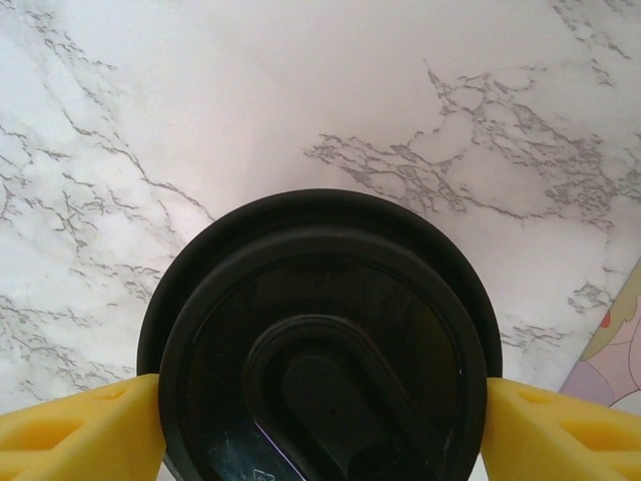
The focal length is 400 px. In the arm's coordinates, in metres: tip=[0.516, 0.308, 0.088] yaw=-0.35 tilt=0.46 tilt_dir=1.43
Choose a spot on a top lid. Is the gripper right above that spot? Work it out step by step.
Top lid: pixel (330, 351)
Going straight down, the gripper lands at: (322, 396)
Error right in the picture: about 0.002 m
Error up in the picture: about 0.011 m
Picture right, in the arm's axes = (cos(yaw), sin(yaw)) = (cos(-0.35), sin(-0.35)) = (0.939, -0.343)
Picture up, in the arm's axes = (-sin(yaw), cos(yaw)) = (0.343, 0.939)
Move = error right * picture right + error up * picture up = 0.002 * (0.939, -0.343) + 0.011 * (0.343, 0.939) = (0.006, 0.010) m
Target = tip + move = (0.516, 0.308) + (0.006, 0.010) = (0.522, 0.318) m
Length of the move = sqrt(0.006^2 + 0.010^2) = 0.012 m
Lined up (within 0.02 m)? 0.012 < 0.02, so yes
